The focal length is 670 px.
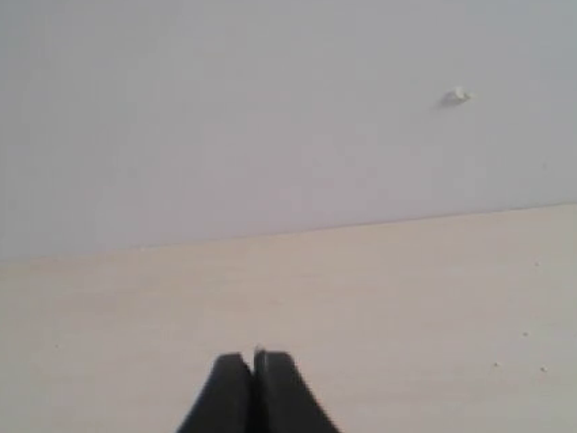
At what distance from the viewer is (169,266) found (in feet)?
2.136

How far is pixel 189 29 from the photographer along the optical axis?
0.578 metres

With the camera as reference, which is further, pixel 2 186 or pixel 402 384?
pixel 2 186

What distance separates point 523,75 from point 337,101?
160mm

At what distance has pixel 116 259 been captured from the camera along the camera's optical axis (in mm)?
679

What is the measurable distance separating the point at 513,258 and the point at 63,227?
0.433 metres

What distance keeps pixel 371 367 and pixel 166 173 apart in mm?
291

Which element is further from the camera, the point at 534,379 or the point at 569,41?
the point at 569,41

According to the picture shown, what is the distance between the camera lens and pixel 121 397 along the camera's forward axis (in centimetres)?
46.6

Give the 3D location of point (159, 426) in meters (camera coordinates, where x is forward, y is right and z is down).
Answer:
(0.434, -0.085, 0.138)

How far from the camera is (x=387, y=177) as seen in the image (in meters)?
0.647

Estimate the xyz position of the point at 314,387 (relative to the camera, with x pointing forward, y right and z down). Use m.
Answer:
(0.453, 0.017, 0.116)

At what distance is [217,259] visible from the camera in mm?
650

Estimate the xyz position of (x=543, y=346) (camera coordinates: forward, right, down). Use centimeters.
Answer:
(46.7, 17.2, 8.8)

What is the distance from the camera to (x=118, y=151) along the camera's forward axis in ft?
2.081

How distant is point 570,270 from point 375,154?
194 mm

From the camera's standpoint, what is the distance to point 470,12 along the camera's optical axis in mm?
573

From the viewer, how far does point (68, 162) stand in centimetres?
64.1

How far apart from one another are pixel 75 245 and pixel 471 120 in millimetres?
410

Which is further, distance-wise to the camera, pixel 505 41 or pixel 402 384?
pixel 505 41

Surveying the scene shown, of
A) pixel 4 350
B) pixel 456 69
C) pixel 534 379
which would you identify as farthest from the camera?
pixel 456 69

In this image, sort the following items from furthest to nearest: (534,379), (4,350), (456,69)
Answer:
(456,69) > (4,350) > (534,379)

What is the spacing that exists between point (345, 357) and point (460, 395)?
85 millimetres
